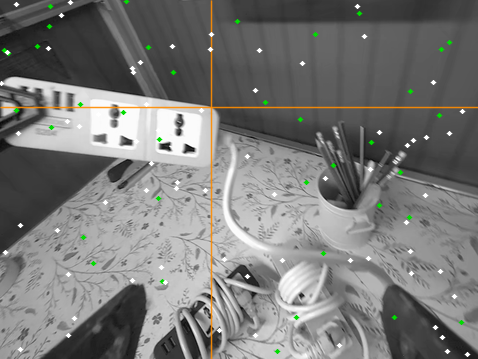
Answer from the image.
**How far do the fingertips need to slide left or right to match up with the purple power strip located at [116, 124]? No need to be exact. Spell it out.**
Left: twelve centimetres.

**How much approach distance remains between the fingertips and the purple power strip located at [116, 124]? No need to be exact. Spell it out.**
Twelve centimetres.

